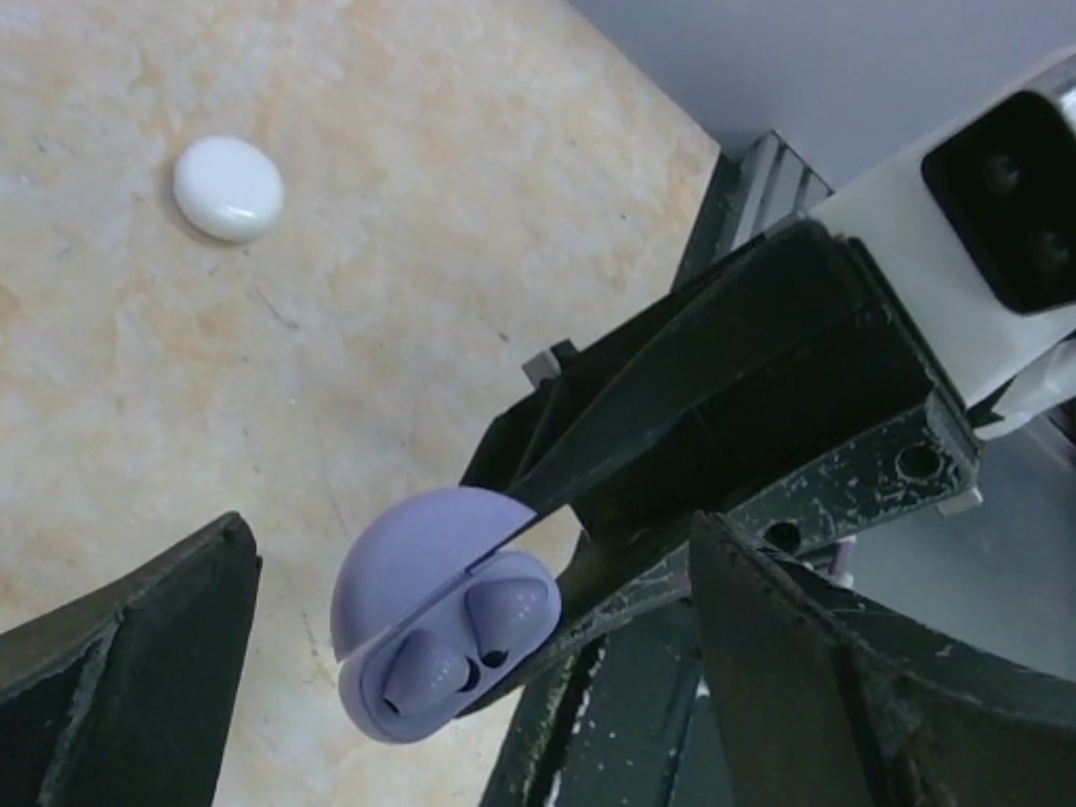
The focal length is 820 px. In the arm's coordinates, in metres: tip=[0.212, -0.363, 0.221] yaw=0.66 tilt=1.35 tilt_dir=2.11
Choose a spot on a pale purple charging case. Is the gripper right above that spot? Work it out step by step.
Pale purple charging case: pixel (438, 608)
Spot straight below the gripper: (474, 535)
Gap right in the image ≈ -0.003 m
Gap up in the image ≈ -0.012 m
Image right, in the arm's axes = (cos(yaw), sin(yaw)) = (cos(0.66), sin(0.66)) = (0.790, 0.613)
Image up, in the arm's axes = (-sin(yaw), cos(yaw)) = (-0.613, 0.790)
Move = gap right × image right + gap up × image up = -0.003 × (0.790, 0.613) + (-0.012) × (-0.613, 0.790) = (0.005, -0.011) m
New position = tip + move = (0.212, -0.363) + (0.005, -0.011) = (0.217, -0.374) m
Length of the move = √(0.005² + (-0.011)²) = 0.012 m
Lined up (within 0.02 m)? 0.012 < 0.02, so yes
